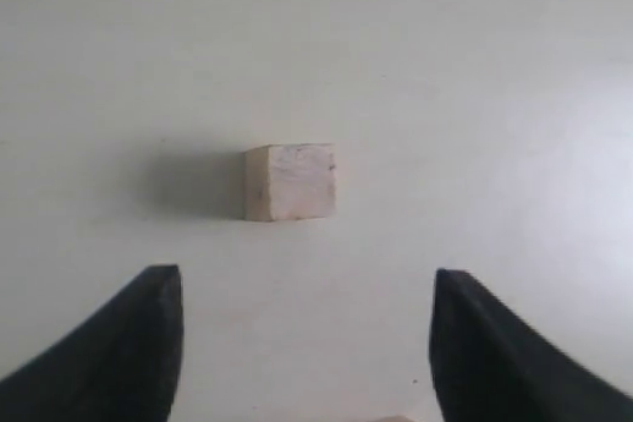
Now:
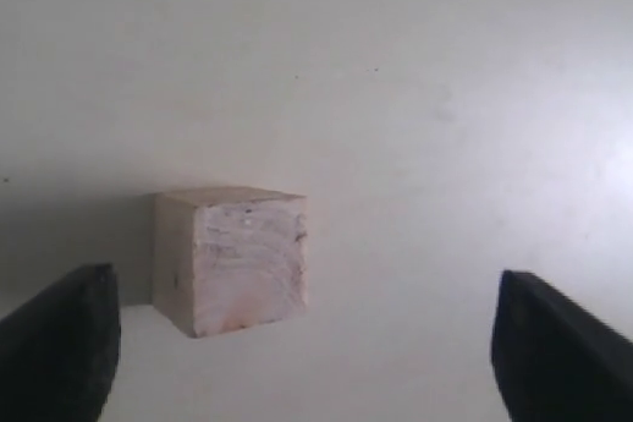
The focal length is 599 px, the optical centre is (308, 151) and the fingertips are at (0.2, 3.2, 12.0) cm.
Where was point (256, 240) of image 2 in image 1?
[305, 167]
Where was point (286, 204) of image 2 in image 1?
[322, 147]
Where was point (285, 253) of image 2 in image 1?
[323, 176]
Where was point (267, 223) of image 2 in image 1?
[311, 157]
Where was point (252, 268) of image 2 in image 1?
[303, 183]
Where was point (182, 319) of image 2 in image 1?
[263, 214]
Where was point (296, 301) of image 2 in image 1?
[331, 205]
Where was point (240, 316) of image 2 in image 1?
[297, 211]
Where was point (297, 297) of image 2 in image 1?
[331, 203]
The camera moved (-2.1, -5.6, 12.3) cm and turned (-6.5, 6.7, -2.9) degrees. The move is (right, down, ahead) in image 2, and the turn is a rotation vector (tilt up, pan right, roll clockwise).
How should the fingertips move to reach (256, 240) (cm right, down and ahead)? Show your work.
In image 1: (305, 167)
Lens distortion: small
Corrected for the turn = (305, 167) rotated by (6.5, -6.7, 2.9) degrees = (235, 97)
Parallax in y = 97 - 240 = -143 px
Pixels from centre = 97 - 151 = -54 px
Depth = (focal length * move down - pixels from centre * move ahead) / parallax = (599 * (-5.6) - (-54) * 12.3) / (-143) = (-3354.4 - (-664.2)) / (-143) = -2690.2 / (-143) = 18.8 cm
Right of the camera = (x - centre x) * depth / focal length = (256 - 308) * 18.8 / 599 = -1.6 cm
Down from the camera = (y - centre y) * depth / focal length = (240 - 151) * 18.8 / 599 = 2.8 cm
Offset = (right, down, depth) - fingertips = (-1.6, 2.8, 18.8) - (0.2, 3.2, 12.0) = (-1.8, -0.4, 6.8) cm
If I closed now, would that point be between the fingertips? no
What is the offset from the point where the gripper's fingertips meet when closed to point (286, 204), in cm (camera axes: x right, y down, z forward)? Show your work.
In image 1: (322, 147)
Lens distortion: small
Corrected for the turn = (322, 147) rotated by (6.5, -6.7, 2.9) degrees = (254, 77)
Parallax in y = 77 - 204 = -127 px
Pixels from centre = 77 - 151 = -74 px
Depth = (focal length * move down - pixels from centre * move ahead) / parallax = (599 * (-5.6) - (-74) * 12.3) / (-127) = (-3354.4 - (-910.2)) / (-127) = -2444.2 / (-127) = 19.2 cm
Right of the camera = (x - centre x) * depth / focal length = (286 - 308) * 19.2 / 599 = -0.7 cm
Down from the camera = (y - centre y) * depth / focal length = (204 - 151) * 19.2 / 599 = 1.7 cm
Offset = (right, down, depth) - fingertips = (-0.7, 1.7, 19.2) - (0.2, 3.2, 12.0) = (-0.9, -1.5, 7.2) cm
If I closed now, would that point be between the fingertips? no
